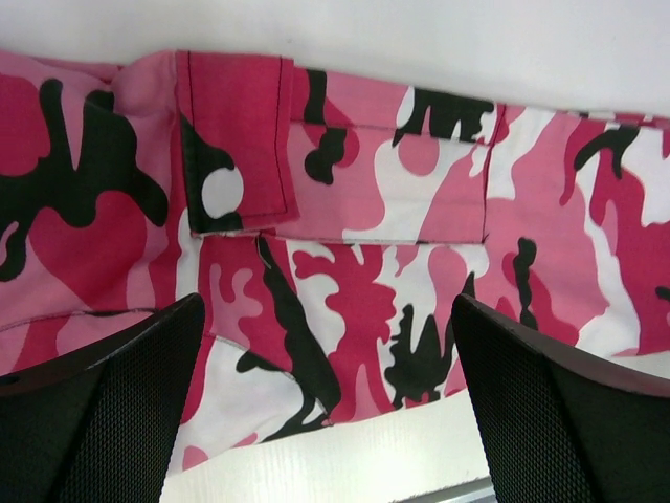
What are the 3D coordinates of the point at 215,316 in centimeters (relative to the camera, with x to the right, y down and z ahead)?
(-6.7, 3.5, 22.7)

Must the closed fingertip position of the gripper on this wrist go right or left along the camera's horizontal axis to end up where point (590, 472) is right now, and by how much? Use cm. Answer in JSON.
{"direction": "right", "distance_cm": 4.9}

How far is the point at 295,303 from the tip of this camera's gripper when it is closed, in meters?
0.11

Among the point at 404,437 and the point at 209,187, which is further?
the point at 404,437

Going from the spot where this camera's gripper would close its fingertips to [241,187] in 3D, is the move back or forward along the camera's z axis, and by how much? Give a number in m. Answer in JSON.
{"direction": "forward", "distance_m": 0.076}

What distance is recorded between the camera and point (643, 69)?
0.33 metres

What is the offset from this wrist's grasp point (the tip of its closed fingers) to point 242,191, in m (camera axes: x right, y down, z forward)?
(-0.048, -0.052, 0.076)

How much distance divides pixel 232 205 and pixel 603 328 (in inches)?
12.72

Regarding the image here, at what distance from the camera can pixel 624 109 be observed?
32.8 centimetres

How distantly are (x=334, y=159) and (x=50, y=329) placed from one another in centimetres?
18.2

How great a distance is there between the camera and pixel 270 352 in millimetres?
243

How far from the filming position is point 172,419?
12.0cm

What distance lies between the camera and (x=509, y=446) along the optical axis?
104 mm

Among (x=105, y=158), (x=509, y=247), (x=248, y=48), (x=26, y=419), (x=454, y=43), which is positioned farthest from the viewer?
(x=509, y=247)

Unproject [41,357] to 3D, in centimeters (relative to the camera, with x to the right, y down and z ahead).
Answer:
(-15.1, 5.3, 20.9)

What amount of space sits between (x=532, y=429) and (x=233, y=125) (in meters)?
0.20

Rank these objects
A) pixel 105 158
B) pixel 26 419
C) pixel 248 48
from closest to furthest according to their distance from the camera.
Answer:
pixel 26 419, pixel 105 158, pixel 248 48

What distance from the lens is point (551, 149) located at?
0.31 m

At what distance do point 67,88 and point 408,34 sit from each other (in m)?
0.20

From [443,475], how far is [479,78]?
0.32 meters

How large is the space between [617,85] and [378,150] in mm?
214

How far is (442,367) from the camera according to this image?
309 millimetres

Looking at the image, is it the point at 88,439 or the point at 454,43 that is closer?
the point at 88,439

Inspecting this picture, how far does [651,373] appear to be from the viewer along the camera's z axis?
0.40 meters

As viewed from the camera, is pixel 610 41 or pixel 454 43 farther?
pixel 610 41

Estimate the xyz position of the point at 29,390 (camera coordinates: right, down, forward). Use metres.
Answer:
(-0.050, 0.022, 0.066)

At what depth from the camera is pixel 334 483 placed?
321mm
